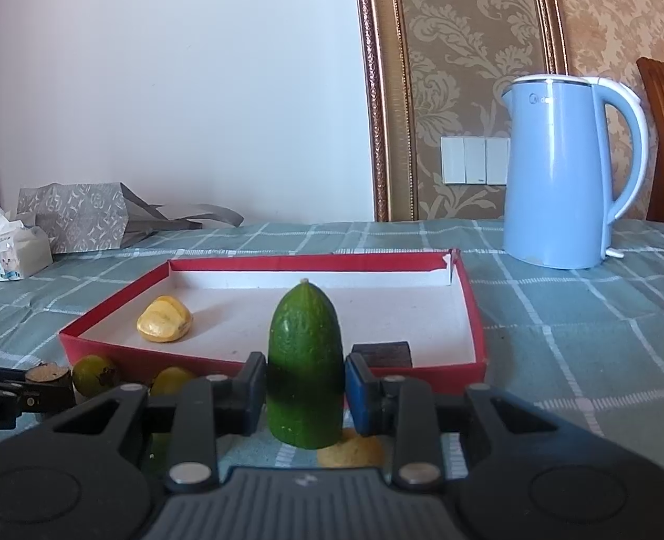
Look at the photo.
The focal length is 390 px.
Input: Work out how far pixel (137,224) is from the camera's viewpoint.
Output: I'd say 65.4 cm.
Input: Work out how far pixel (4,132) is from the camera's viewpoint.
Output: I'd say 92.1 cm.
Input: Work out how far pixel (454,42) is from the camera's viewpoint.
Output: I'd say 63.7 cm.
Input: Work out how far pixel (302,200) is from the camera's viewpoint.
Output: I'd say 87.3 cm.
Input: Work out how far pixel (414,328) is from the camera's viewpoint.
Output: I'd say 31.4 cm.
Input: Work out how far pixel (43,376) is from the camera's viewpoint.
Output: I'd say 19.8 cm.
